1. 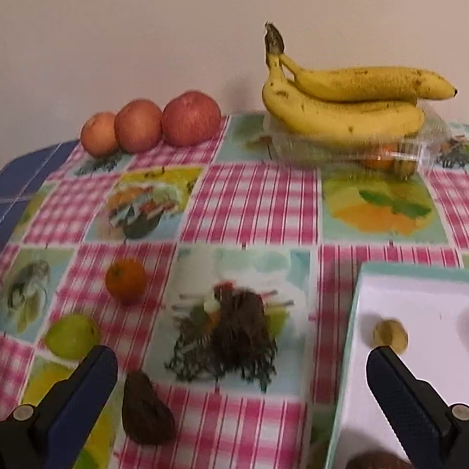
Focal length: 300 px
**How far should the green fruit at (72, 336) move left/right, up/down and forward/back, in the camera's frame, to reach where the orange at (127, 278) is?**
3.8 centimetres right / 4.4 centimetres up / 2.8 centimetres forward

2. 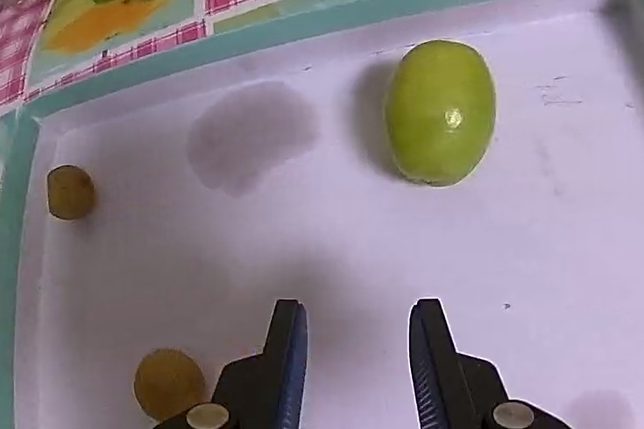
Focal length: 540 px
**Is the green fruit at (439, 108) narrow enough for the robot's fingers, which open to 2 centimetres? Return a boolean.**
false

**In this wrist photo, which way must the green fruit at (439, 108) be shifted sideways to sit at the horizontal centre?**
left

